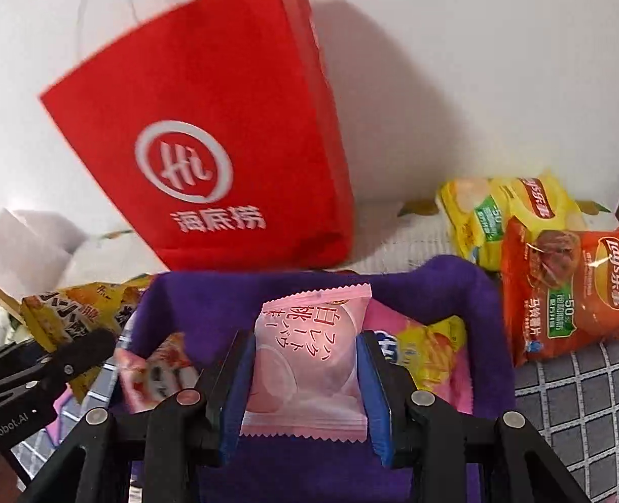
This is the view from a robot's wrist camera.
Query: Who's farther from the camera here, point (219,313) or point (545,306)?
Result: point (219,313)
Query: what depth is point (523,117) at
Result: 27cm
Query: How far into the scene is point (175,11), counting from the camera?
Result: 13cm
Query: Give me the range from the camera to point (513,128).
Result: 28cm
